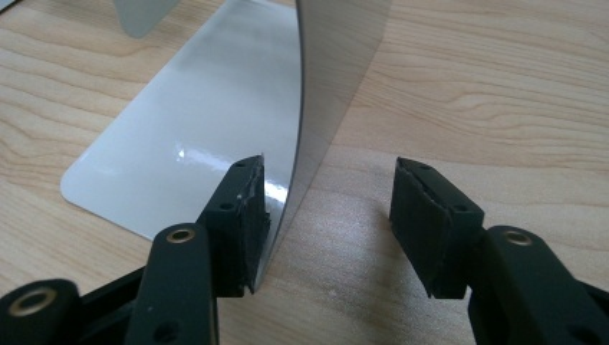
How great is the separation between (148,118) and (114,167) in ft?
0.084

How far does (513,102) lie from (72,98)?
19.9 centimetres

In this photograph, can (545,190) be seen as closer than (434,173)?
No

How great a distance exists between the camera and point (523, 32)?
0.546ft

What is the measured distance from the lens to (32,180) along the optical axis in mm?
118

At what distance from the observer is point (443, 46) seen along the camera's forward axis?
0.523 feet

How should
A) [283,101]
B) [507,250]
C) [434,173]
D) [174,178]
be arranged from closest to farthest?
[507,250]
[434,173]
[174,178]
[283,101]

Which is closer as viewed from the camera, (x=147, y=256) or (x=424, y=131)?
(x=147, y=256)

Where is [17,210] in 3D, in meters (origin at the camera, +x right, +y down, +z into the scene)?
(-0.103, 0.013, 0.111)

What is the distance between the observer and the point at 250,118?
0.133 m

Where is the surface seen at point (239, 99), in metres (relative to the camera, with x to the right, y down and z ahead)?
(-0.028, -0.033, 0.138)

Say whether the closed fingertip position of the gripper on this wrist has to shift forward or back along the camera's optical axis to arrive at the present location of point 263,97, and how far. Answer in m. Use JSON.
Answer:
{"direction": "forward", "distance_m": 0.027}

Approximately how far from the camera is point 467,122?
13.4 centimetres

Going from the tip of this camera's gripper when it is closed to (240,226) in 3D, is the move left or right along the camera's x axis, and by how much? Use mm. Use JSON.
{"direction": "left", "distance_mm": 23}

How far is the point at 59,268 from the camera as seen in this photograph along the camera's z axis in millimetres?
101

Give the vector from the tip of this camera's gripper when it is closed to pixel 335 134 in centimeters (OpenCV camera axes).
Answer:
(0.4, -2.4, 1.7)

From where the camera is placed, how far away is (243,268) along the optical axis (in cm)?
7.3

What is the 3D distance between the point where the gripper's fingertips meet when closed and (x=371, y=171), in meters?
0.021

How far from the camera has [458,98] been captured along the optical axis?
141mm

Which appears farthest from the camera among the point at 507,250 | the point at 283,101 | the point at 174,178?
the point at 283,101

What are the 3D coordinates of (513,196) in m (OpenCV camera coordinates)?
(0.079, 0.009, 0.117)

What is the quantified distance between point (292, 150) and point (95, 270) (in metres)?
0.080

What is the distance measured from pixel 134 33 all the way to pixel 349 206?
13.9cm

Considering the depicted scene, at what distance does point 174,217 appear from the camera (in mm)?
110

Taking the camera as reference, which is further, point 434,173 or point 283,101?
point 283,101

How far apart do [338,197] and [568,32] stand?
0.164 meters
